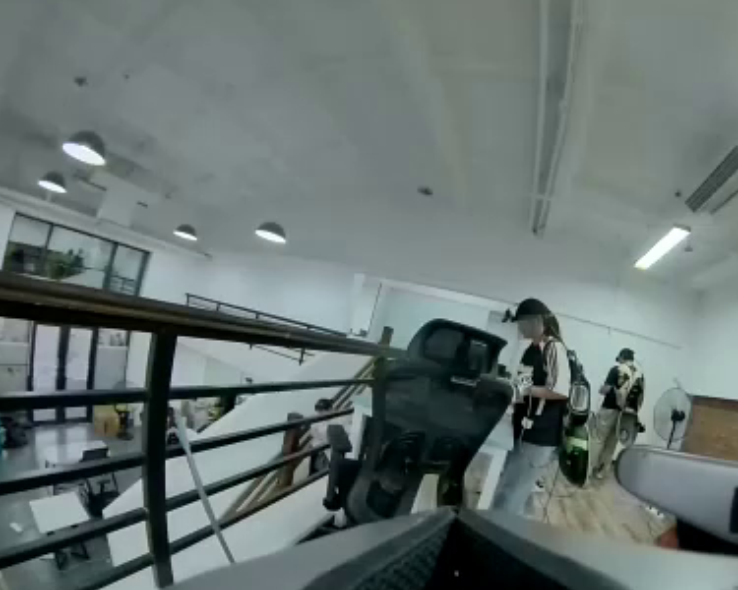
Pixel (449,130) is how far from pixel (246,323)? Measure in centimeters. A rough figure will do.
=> The vector from pixel (246,323) to pixel (449,130) has a length of 332 cm.
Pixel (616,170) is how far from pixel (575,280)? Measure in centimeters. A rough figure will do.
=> The vector from pixel (575,280) to pixel (616,170) has a length of 210 cm.
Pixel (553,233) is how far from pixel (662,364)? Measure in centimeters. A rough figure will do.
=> The vector from pixel (662,364) to pixel (553,233) has a length of 308 cm.
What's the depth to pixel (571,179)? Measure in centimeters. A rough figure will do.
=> The camera sees pixel (571,179) at a depth of 307 cm.
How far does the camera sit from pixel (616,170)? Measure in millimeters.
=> The z-distance from the camera to pixel (616,170) is 2677 mm.
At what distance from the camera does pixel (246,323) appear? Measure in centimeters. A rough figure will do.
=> From where the picture was taken, pixel (246,323) is about 99 cm away.
